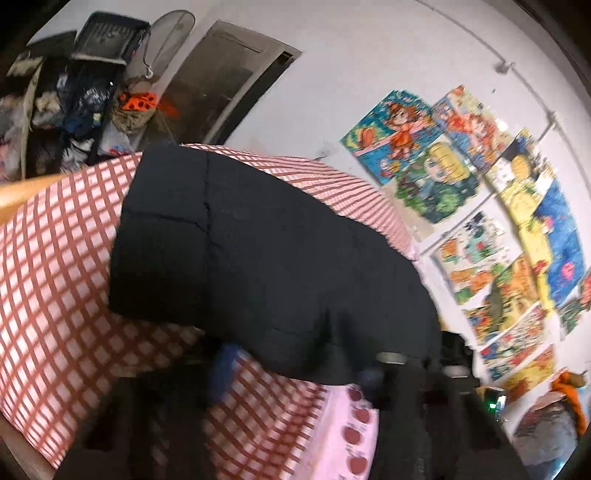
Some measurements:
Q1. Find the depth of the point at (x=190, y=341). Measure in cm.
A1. About 9.0cm

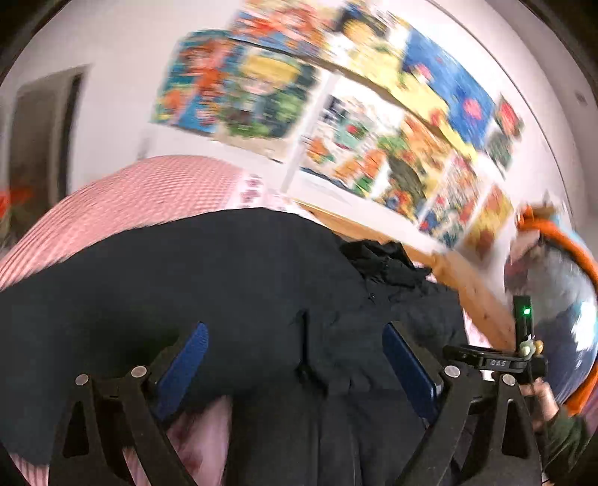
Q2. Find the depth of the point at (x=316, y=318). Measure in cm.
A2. About 29.8cm

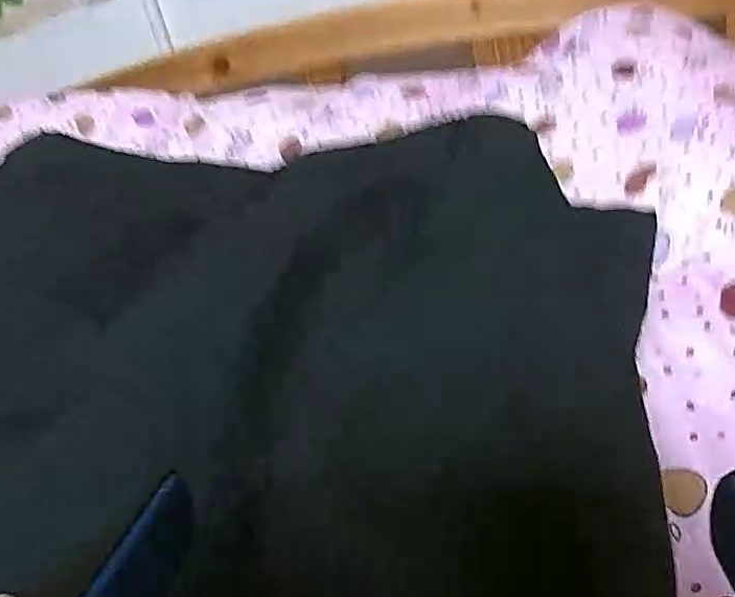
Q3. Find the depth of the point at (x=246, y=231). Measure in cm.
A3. About 21.8cm

